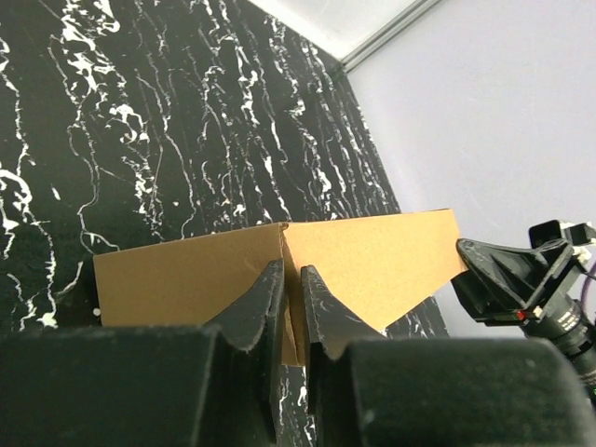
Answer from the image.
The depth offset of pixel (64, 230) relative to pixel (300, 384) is -111 mm.
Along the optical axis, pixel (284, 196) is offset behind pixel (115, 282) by 257 mm.
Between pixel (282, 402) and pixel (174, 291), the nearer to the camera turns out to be pixel (174, 291).
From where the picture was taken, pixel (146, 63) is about 394 mm away.
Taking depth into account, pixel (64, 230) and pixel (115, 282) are 75 mm apart.
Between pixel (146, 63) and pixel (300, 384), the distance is 383 mm.
